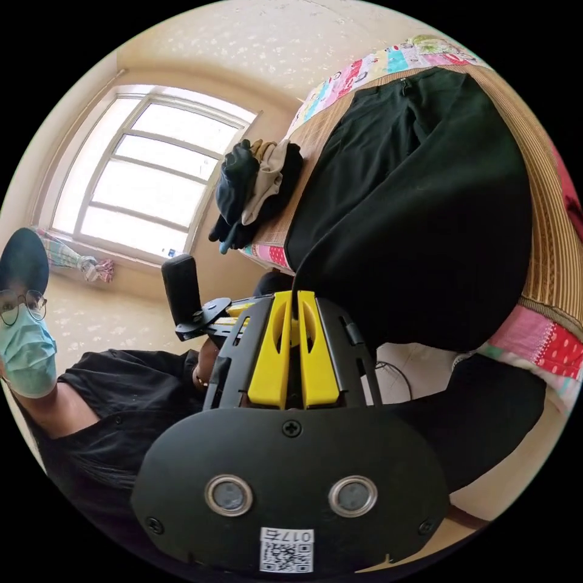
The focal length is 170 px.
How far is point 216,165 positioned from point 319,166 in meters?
1.589

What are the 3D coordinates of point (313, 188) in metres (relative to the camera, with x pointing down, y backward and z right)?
(-0.308, -0.424, 0.060)

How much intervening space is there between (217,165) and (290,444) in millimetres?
2056

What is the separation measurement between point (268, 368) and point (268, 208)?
64.7 cm

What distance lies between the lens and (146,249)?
1.276m

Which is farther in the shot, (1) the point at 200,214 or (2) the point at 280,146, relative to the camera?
(1) the point at 200,214

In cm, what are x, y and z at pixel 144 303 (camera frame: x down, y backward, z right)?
(5.5, -120.2, -134.7)

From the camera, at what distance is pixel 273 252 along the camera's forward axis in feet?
1.858

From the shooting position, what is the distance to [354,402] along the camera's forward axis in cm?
5.5

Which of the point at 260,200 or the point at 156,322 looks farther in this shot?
the point at 156,322

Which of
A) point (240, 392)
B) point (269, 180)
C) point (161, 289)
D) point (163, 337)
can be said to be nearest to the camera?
point (240, 392)

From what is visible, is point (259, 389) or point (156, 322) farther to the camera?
point (156, 322)

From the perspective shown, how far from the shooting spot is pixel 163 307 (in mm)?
1309

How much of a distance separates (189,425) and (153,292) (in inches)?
72.39

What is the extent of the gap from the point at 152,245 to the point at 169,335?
982mm

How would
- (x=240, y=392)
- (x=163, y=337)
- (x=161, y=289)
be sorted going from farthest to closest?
(x=161, y=289) → (x=163, y=337) → (x=240, y=392)

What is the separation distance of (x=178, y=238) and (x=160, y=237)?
20.3 cm

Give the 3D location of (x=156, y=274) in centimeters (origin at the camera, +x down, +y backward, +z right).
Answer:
(-21.4, -131.0, -129.3)

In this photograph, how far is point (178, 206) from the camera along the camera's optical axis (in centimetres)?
132.4

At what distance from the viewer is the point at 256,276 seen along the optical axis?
5.968 ft

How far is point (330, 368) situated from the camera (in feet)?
0.225

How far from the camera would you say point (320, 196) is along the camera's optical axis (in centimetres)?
38.7

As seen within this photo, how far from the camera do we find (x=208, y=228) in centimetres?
145.4
